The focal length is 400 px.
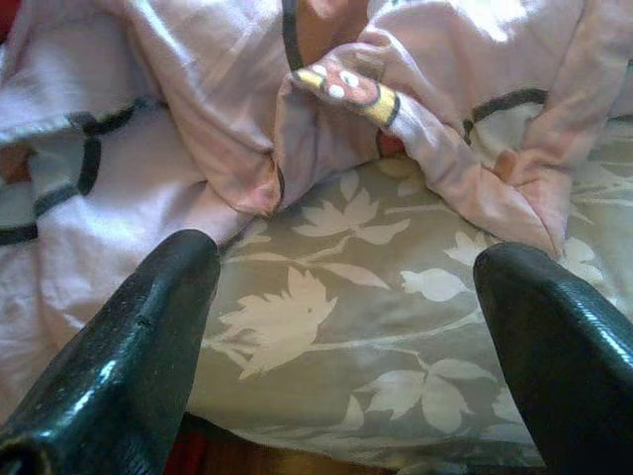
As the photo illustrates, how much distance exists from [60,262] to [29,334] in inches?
1.66

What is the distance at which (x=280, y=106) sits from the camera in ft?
0.796

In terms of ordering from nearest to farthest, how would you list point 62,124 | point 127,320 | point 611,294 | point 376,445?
point 127,320, point 62,124, point 611,294, point 376,445

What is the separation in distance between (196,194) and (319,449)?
0.244 m

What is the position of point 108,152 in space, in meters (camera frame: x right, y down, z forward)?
(-0.135, -0.055, 0.258)

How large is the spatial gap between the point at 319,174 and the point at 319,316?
101 mm

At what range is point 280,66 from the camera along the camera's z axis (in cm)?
26.2

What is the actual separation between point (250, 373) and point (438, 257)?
0.499 feet

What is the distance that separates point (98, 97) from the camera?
242 millimetres

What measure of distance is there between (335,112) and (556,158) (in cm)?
15.7

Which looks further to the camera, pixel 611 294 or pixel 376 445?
pixel 376 445

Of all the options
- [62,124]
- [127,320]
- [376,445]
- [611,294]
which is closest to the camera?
[127,320]

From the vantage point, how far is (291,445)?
13.64 inches

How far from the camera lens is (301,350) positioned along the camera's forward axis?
10.56 inches

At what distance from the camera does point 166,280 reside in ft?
0.240

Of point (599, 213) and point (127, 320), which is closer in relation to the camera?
point (127, 320)

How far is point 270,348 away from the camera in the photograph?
268 millimetres

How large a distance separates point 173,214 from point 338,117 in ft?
0.420

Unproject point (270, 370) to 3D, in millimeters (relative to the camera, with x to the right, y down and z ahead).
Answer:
(-31, 89, 269)

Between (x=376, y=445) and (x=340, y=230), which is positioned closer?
(x=340, y=230)

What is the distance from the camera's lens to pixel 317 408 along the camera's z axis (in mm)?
278

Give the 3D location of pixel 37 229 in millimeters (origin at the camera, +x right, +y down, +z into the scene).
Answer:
(-158, -5, 225)

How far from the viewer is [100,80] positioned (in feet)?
0.792
